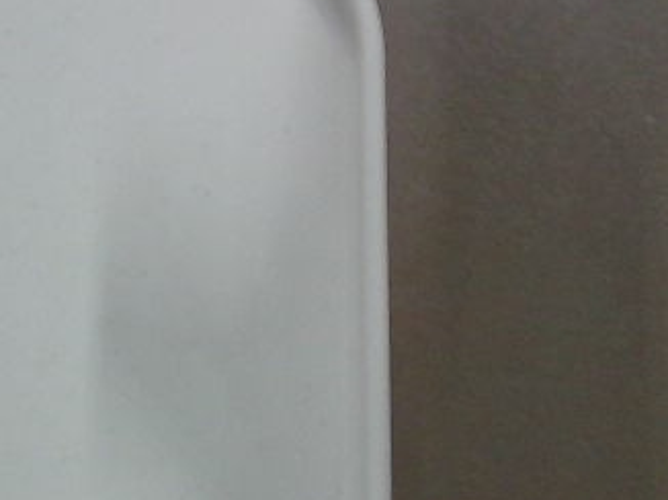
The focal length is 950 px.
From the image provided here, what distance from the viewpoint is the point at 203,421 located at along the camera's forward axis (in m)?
0.176

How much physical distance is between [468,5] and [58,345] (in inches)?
3.95

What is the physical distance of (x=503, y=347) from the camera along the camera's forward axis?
17.4 centimetres

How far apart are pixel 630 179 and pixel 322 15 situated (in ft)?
0.203

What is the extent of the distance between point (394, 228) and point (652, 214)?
0.045m

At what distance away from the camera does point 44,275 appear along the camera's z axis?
0.181 m

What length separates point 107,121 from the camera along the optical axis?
178 mm

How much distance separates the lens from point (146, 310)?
178 mm

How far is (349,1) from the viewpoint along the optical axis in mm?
167

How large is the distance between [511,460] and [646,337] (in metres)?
0.032

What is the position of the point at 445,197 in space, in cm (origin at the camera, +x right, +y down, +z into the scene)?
(2.1, -1.0, 17.5)

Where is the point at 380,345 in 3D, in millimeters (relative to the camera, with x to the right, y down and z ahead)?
(8, 16, 168)

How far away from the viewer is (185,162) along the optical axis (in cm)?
17.6

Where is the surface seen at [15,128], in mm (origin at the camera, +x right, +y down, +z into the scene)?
(-62, -24, 182)

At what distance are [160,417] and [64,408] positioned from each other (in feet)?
0.063

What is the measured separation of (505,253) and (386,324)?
0.025 metres

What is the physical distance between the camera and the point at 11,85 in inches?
7.15

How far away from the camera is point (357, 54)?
0.552ft
